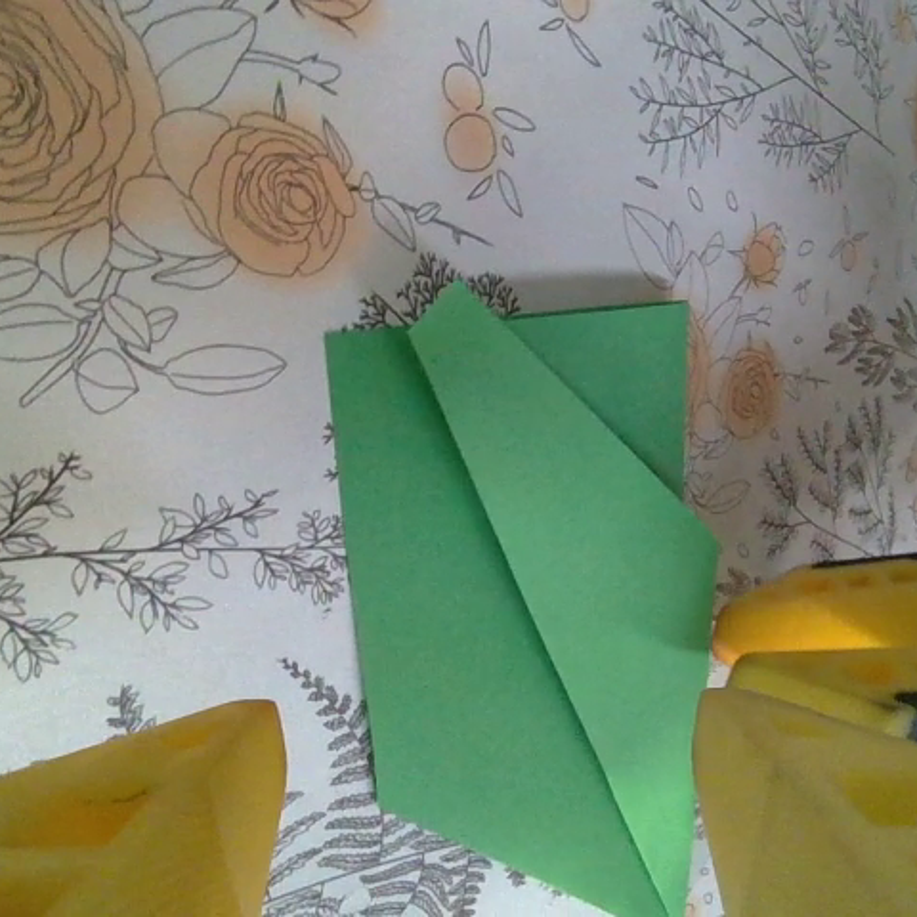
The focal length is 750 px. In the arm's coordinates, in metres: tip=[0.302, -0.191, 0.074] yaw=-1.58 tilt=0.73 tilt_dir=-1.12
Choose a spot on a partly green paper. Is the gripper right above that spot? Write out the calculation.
Partly green paper: pixel (488, 759)
Spot straight below the gripper: (291, 609)
Gap right in the image: about 0.043 m
Gap up in the image: about -0.046 m
Image right, in the arm's axes = (cos(yaw), sin(yaw)) = (cos(-1.58), sin(-1.58)) = (-0.009, -1.000)
Image up, in the arm's axes = (-sin(yaw), cos(yaw)) = (1.000, -0.009)
Move = gap right * image right + gap up * image up = 0.043 * (-0.009, -1.000) + (-0.046) * (1.000, -0.009) = (-0.046, -0.043) m
Target = tip + move = (0.302, -0.191) + (-0.046, -0.043) = (0.256, -0.234) m
Distance to move = sqrt((-0.046)^2 + (-0.043)^2) = 0.063 m
Lined up (within 0.02 m)? 0.063 >= 0.02, so no
